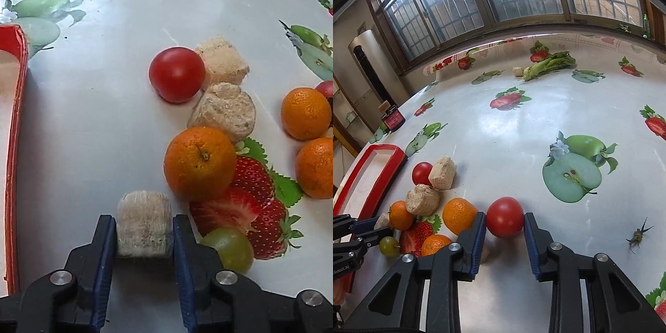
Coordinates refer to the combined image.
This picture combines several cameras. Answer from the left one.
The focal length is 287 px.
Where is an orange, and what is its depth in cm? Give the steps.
Pixel: (200, 163)
Edges: (198, 201), (201, 126)
Span in the image = √((201 − 198)² + (201 − 126)²) = 75 px
Actual span ≈ 3.5 cm
Depth = focal length × actual span ÷ span in the image = 287 × 3.5 ÷ 75 = 13.4 cm
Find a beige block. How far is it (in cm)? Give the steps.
Pixel: (143, 223)
Edges: (116, 224), (172, 224)
Span in the image = 172 − 116 = 56 px
Actual span ≈ 2.3 cm
Depth = focal length × actual span ÷ span in the image = 287 × 2.3 ÷ 56 = 11.8 cm
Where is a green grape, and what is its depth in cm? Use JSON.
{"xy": [226, 248], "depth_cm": 10.9}
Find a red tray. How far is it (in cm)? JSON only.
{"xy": [15, 133], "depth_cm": 11.6}
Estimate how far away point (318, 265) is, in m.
0.13
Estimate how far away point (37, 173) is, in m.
0.14
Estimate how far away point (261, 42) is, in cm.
22.4
